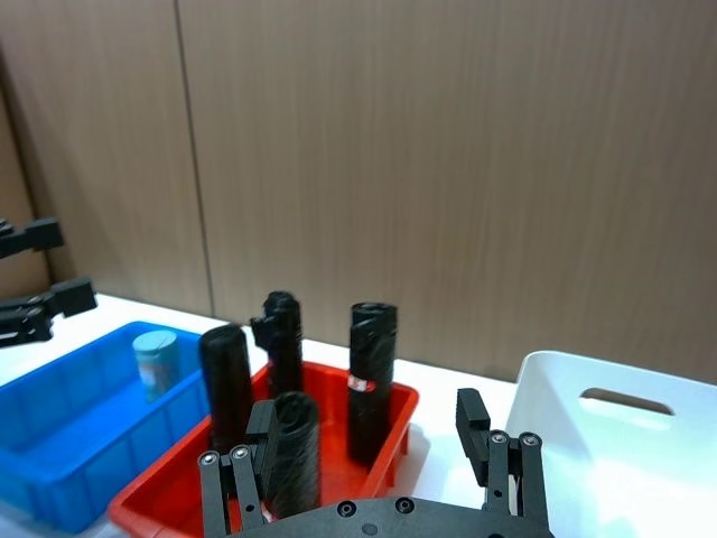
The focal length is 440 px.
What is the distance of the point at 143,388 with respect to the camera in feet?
1.740

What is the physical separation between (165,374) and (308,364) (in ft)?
0.573

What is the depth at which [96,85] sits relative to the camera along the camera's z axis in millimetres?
692

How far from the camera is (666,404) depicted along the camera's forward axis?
40.7 centimetres

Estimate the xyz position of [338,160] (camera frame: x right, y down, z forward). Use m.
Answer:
(-0.023, -0.144, 0.585)

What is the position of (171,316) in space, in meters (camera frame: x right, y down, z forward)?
(-0.324, 0.083, 0.771)

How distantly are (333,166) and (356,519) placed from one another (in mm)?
527

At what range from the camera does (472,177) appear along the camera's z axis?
527 mm

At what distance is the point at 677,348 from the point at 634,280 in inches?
3.71

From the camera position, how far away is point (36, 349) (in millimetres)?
666

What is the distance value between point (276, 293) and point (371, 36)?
323 mm

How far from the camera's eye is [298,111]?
1.917 feet

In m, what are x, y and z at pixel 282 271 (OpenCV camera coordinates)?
(-0.113, 0.003, 0.678)

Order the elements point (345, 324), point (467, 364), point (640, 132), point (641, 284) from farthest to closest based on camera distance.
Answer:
point (345, 324)
point (467, 364)
point (641, 284)
point (640, 132)

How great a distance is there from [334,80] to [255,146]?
0.150 m

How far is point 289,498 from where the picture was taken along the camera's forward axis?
0.886 feet

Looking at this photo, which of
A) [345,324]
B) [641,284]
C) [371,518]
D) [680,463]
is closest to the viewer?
[371,518]

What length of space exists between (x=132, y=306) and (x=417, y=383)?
21.47 inches

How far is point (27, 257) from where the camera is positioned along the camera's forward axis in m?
0.834

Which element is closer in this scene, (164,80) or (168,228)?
(164,80)

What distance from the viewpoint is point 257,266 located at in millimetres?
693

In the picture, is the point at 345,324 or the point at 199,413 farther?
the point at 345,324

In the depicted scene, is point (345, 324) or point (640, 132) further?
point (345, 324)
